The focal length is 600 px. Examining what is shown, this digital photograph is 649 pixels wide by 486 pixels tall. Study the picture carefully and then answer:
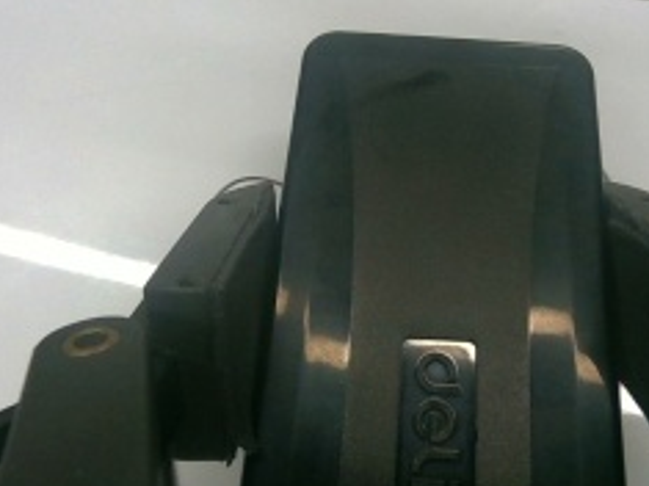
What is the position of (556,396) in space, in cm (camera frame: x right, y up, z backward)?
(2.9, -1.9, -7.2)

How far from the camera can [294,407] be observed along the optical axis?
0.076 metres

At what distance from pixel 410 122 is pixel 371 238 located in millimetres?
19

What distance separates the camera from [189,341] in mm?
69

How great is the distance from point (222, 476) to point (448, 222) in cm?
5.6

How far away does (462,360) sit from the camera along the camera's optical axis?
0.246 feet

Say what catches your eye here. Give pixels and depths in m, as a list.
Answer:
- black eraser (443, 305): 0.078 m

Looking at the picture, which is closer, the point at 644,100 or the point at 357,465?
the point at 357,465

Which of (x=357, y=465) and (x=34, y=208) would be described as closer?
(x=357, y=465)

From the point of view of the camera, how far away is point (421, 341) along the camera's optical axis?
76 millimetres

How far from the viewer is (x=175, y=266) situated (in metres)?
0.073

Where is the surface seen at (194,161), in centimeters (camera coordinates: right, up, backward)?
(-2.8, 1.8, -13.4)

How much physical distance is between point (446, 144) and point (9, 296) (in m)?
0.092

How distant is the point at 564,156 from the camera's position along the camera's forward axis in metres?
0.084

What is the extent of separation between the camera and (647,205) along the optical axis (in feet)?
0.270

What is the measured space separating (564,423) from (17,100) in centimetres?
13.4

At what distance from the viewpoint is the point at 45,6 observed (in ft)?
0.504

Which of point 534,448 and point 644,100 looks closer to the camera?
point 534,448
